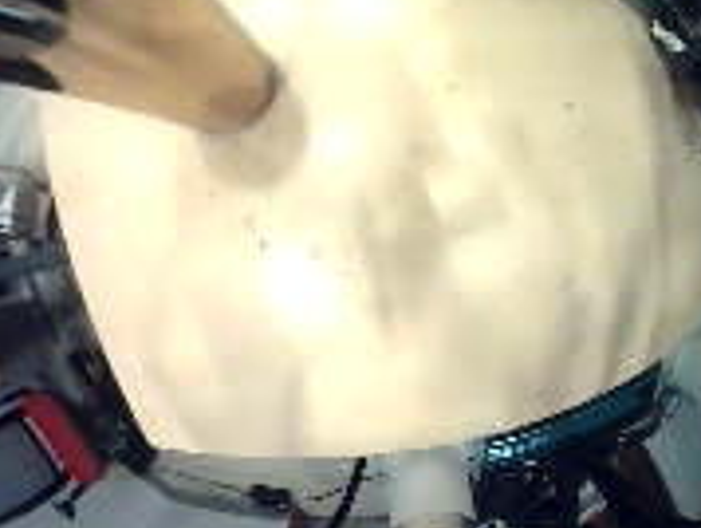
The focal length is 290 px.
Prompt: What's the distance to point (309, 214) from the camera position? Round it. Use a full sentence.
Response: The estimated depth of point (309, 214) from the camera is 11 in.

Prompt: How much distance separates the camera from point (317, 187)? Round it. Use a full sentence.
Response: Point (317, 187) sits 10 in from the camera.

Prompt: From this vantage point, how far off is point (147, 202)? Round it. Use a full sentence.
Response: Point (147, 202) sits 11 in from the camera.

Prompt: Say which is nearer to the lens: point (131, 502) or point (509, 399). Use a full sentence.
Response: When point (131, 502) and point (509, 399) are compared by distance to the camera, the closer is point (509, 399).

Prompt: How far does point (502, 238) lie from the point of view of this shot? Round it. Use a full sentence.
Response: Along the camera's viewing axis, point (502, 238) is 10 in out.

